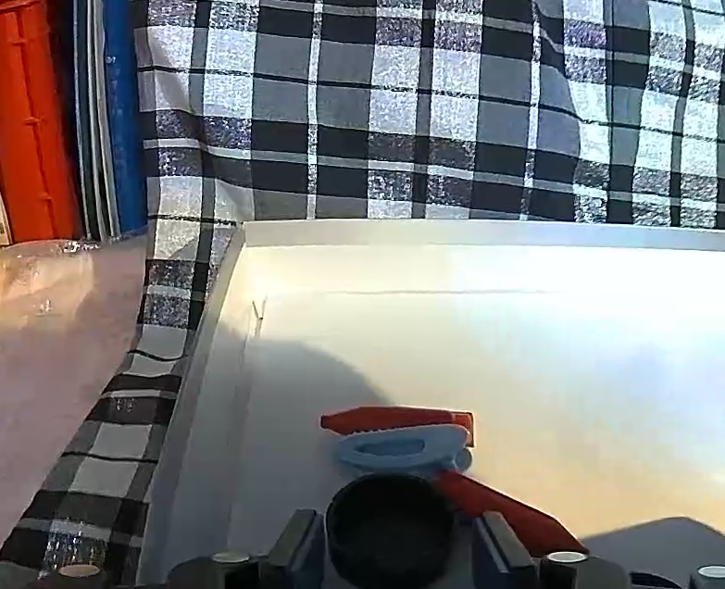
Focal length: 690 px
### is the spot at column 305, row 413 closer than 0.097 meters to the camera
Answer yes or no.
no

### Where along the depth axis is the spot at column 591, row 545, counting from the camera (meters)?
0.17 meters

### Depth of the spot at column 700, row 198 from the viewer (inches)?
11 inches

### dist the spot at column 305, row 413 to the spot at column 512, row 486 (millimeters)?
69 millimeters

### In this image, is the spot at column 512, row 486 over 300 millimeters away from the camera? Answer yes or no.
no

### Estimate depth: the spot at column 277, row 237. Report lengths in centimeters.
26 centimeters

